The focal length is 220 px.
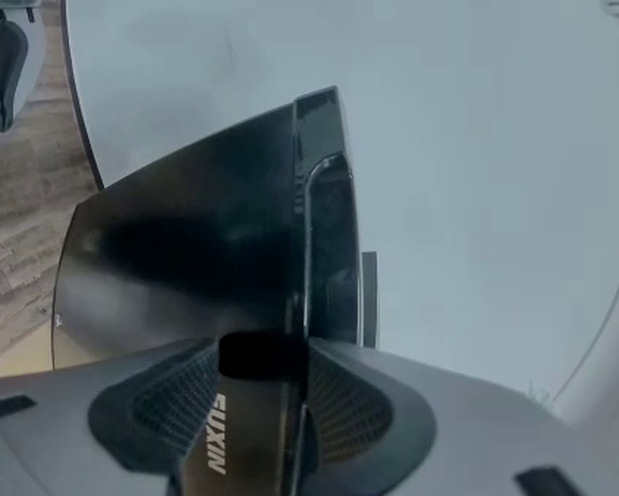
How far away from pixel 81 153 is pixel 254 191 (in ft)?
4.397

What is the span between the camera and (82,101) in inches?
22.97

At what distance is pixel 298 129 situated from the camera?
0.117m

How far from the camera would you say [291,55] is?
425 mm

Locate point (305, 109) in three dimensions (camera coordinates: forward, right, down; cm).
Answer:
(11.9, 0.1, -8.2)

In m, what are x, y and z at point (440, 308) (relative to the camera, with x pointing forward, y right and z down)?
(0.652, 0.405, 0.186)

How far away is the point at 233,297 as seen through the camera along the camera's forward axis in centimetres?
11.3

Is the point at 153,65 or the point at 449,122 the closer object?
the point at 449,122

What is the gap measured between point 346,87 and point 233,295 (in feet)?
1.737

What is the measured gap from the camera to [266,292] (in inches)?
4.37

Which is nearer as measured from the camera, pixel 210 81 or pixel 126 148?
pixel 210 81

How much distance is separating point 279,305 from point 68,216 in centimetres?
132.2

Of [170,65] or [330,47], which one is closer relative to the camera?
[330,47]

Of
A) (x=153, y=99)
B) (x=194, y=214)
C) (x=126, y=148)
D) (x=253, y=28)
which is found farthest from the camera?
(x=126, y=148)

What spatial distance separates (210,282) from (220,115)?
604 millimetres

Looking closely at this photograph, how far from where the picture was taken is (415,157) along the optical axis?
0.486m

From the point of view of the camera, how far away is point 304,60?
42.8cm

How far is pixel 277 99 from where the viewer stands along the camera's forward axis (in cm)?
48.4

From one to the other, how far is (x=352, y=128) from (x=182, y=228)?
1.600 ft

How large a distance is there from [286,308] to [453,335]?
80.4 centimetres

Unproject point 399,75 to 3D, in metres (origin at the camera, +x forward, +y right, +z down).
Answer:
(0.408, 0.217, -0.370)

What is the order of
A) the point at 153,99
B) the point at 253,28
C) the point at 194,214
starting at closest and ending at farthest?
the point at 194,214 < the point at 253,28 < the point at 153,99

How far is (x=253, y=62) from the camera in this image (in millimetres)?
446
